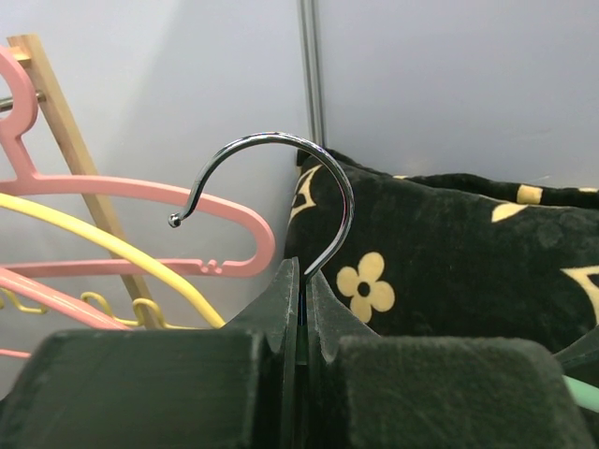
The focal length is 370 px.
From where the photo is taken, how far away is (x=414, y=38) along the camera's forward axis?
629mm

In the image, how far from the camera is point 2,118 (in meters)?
0.293

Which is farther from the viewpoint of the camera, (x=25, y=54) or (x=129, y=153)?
(x=129, y=153)

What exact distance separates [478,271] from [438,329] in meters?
0.103

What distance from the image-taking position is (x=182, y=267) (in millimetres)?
358

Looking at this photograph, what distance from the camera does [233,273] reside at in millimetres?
349

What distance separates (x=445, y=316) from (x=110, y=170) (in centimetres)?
53.4

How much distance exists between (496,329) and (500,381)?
1.710ft

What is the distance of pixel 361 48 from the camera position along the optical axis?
0.698 metres

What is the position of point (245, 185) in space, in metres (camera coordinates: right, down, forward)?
(-0.122, -0.086, 0.750)

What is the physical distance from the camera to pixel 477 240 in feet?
1.689

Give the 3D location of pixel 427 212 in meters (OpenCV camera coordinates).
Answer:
(0.192, -0.024, 0.574)

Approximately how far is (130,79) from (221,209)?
0.348m

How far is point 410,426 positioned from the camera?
29 millimetres

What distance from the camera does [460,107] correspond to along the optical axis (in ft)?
2.073

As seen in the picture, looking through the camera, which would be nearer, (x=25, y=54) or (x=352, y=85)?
(x=25, y=54)

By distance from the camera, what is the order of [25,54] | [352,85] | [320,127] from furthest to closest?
1. [320,127]
2. [352,85]
3. [25,54]
